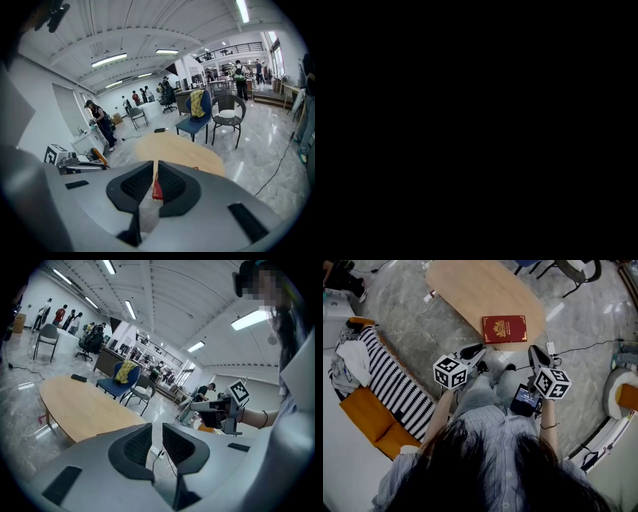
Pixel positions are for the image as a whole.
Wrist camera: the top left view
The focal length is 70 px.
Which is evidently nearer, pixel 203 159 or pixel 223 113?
pixel 203 159

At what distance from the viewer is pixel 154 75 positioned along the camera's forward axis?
4.966 metres

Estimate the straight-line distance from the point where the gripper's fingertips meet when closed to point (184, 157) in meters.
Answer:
0.530

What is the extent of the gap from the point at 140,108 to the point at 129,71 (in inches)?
136.37

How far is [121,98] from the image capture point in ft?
15.726

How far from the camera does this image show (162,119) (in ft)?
8.767

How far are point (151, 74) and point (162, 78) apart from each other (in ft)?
2.912

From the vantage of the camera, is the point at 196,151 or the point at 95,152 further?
the point at 95,152

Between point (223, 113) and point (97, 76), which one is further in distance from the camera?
point (97, 76)

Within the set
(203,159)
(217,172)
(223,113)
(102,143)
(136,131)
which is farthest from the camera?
(136,131)

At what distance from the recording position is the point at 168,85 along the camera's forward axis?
2.950 metres

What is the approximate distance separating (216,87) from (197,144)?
391.1 cm

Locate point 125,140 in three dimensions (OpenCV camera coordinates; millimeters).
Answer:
(-968, 455, 2114)

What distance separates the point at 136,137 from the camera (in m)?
2.056

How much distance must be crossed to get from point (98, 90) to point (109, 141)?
4571mm

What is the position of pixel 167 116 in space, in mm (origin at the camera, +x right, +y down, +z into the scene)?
(365, -340, 2758)

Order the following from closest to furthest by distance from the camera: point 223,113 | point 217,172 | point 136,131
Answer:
point 217,172
point 223,113
point 136,131

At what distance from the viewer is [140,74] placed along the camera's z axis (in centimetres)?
460.8

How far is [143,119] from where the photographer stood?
10.710 feet

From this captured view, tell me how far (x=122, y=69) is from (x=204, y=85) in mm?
4832

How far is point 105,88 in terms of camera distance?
4298 mm

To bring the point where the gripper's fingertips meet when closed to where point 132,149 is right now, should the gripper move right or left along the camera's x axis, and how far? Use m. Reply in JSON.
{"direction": "left", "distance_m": 0.585}

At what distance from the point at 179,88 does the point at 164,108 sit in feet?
10.239

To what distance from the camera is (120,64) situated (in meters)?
2.619

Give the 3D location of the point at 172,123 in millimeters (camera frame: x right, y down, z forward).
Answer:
(427, -63, 2141)

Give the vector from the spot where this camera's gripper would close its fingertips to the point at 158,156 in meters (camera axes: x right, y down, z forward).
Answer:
(0.010, 0.233, 0.541)

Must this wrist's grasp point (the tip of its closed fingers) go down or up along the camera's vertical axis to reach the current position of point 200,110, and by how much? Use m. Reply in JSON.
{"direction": "up", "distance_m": 0.271}
